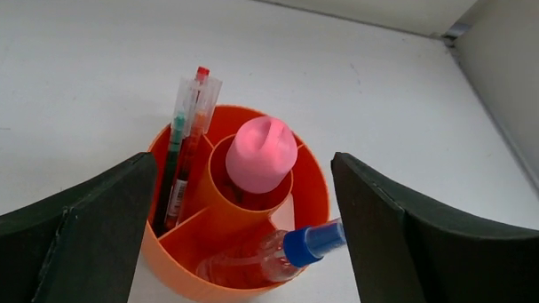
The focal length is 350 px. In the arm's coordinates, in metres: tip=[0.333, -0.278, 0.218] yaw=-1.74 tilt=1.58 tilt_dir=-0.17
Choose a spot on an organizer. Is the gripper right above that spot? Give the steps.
Organizer: at (214, 225)
Going straight down, the gripper lands at: (170, 280)
Gap right in the picture ≈ 0.015 m
Gap up in the picture ≈ 0.017 m
Picture right, in the arm's axes = (cos(yaw), sin(yaw)) = (cos(-1.74), sin(-1.74)) = (-0.168, -0.986)
Picture up, in the arm's axes = (-sin(yaw), cos(yaw)) = (0.986, -0.168)
Move = gap right × picture right + gap up × picture up = 0.015 × (-0.168, -0.986) + 0.017 × (0.986, -0.168) = (0.014, -0.018) m
New position = tip + move = (0.333, -0.278) + (0.014, -0.018) = (0.347, -0.296) m
Length of the move = √(0.014² + (-0.018)²) = 0.023 m
Lined up (within 0.02 m)? 0.023 ≥ 0.02, so no
